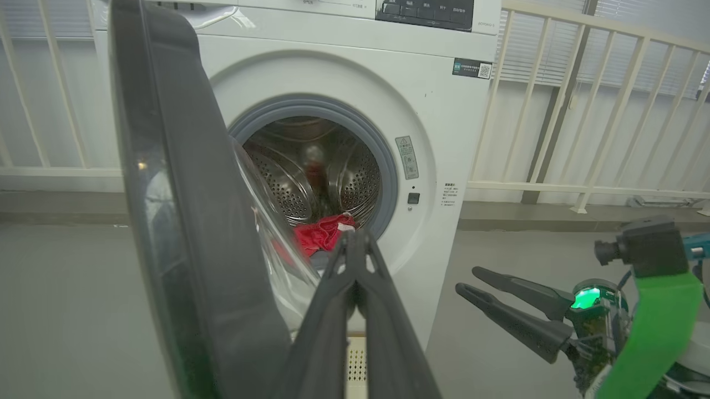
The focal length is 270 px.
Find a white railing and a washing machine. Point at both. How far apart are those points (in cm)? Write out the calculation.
White railing: at (588, 187), depth ≈ 150.9 cm
Washing machine: at (351, 78), depth ≈ 42.4 cm
Gap in the image plane ≈ 134.1 cm
Depth gap = 150.9 - 42.4 = 108.5 cm
Distance = √(gap in the image plane² + depth gap²) = √(134.1² + 108.5²) = 172.5 cm
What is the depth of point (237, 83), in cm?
41.0
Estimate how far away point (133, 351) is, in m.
0.698
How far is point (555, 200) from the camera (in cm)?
169.0
